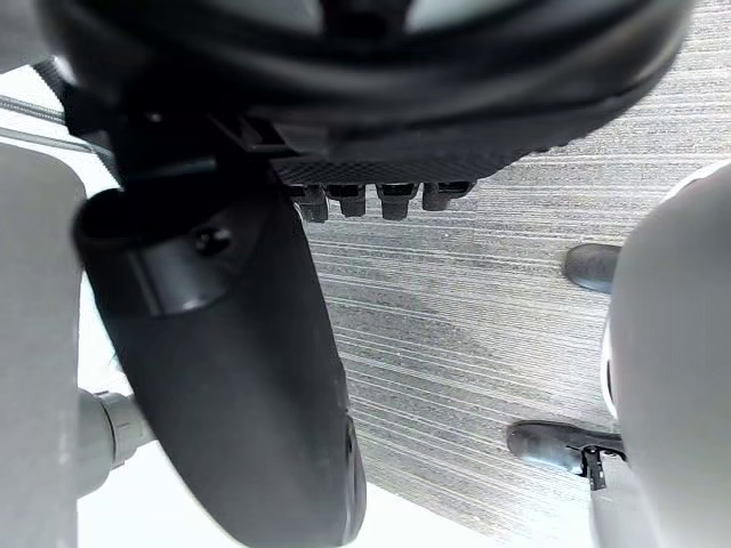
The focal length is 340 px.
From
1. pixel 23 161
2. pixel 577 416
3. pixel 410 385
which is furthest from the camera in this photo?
pixel 410 385

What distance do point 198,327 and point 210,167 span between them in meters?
0.025

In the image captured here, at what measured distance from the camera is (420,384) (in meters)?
0.659

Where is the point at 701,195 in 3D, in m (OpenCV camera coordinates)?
(0.095, -0.024, 0.097)

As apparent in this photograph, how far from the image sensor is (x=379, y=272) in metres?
0.691

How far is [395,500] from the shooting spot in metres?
0.668

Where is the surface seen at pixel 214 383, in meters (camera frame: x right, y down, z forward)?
(-0.024, 0.016, 0.054)

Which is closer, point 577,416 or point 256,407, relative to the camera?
point 256,407

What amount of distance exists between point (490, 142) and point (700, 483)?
0.164 metres

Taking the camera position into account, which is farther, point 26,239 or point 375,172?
point 26,239

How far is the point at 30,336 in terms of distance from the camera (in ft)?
0.388

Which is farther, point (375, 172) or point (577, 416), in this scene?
point (577, 416)

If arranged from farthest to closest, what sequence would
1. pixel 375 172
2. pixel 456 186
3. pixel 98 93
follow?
pixel 456 186, pixel 375 172, pixel 98 93

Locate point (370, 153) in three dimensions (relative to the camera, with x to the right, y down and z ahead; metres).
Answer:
(0.000, -0.023, 0.063)

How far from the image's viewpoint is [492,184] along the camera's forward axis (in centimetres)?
59.1

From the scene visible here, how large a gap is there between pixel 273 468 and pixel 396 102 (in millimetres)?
65

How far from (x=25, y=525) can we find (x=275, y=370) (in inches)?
5.48

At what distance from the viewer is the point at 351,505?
0.274 ft

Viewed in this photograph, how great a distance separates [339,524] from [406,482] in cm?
70.7

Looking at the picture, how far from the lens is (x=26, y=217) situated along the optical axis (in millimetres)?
118

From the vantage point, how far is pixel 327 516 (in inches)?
2.89

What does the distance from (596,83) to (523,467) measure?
68.3 cm

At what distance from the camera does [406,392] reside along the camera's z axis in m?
0.675
